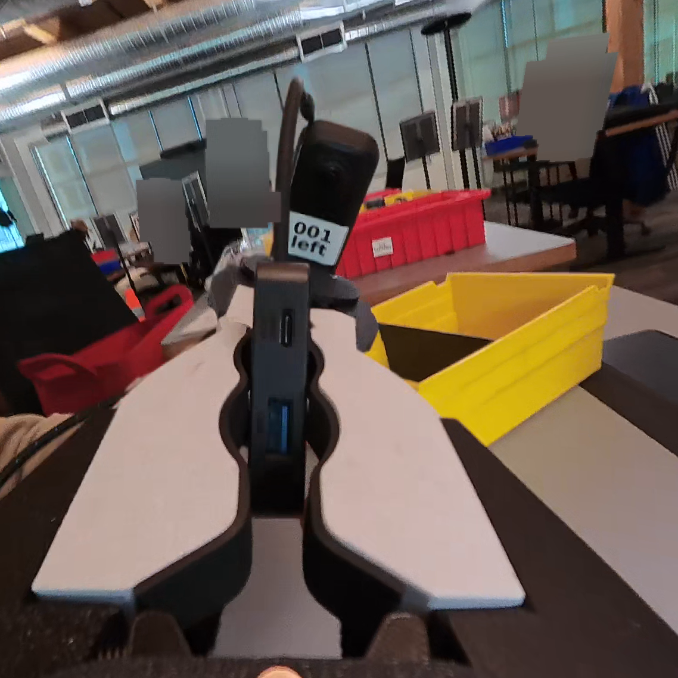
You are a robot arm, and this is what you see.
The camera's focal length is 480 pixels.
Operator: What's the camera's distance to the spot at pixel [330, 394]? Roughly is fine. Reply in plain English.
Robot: Somewhere near 10 cm.
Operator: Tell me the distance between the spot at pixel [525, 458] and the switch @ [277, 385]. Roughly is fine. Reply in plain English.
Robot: I'd say 38 cm.
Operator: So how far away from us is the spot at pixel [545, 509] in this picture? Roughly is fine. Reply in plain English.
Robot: Roughly 8 cm from the viewpoint.
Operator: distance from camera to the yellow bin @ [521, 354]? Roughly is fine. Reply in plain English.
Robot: About 45 cm from the camera.
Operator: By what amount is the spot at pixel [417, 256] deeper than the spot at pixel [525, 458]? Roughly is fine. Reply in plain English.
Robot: 59 cm, approximately.
